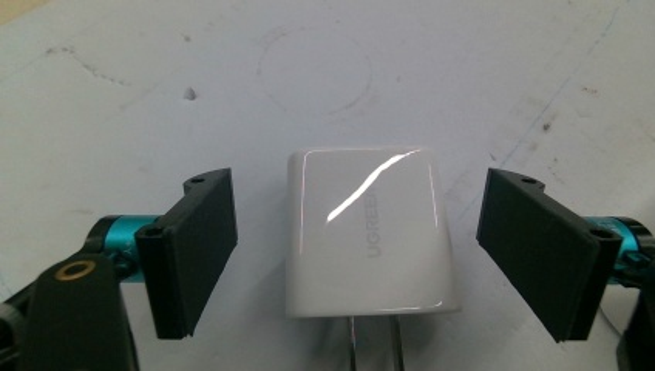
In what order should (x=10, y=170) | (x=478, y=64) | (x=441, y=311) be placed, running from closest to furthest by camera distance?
(x=441, y=311), (x=10, y=170), (x=478, y=64)

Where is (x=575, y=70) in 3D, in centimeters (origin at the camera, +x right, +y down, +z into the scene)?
(11.4, -5.3, 15.3)

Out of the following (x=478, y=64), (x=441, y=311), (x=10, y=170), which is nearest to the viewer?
(x=441, y=311)

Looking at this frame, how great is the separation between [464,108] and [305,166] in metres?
0.083

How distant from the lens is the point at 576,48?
0.159 meters

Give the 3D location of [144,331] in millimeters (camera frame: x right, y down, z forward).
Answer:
(-57, 45, 103)

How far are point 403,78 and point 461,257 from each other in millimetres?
80

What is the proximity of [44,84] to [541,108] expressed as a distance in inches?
8.36

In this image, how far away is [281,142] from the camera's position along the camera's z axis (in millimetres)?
133

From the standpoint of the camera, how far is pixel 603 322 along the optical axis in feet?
0.333

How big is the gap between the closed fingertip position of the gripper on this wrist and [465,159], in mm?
52

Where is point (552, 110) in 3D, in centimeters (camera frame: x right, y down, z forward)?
(9.7, -3.2, 14.4)

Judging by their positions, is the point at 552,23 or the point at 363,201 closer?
the point at 363,201

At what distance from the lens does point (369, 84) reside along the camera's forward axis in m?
0.146

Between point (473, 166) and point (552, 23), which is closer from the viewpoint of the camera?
point (473, 166)

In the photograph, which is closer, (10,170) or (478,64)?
(10,170)

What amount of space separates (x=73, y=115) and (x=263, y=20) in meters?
0.091

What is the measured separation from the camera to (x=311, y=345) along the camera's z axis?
105 mm

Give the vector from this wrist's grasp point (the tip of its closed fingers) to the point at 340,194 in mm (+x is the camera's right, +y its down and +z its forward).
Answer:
(-6, -5, -18)

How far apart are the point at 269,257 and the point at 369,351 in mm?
44

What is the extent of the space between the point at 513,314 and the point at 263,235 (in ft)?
0.289

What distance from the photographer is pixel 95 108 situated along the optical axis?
13.6 cm

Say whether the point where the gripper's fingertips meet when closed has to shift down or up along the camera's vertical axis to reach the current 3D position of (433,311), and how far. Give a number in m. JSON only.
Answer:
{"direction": "down", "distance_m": 0.024}

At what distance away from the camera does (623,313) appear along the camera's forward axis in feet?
0.326

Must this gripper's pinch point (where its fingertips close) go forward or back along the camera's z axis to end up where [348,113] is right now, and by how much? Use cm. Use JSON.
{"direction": "forward", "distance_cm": 2.6}

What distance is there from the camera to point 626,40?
16.2 centimetres

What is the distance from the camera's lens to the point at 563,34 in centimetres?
16.2
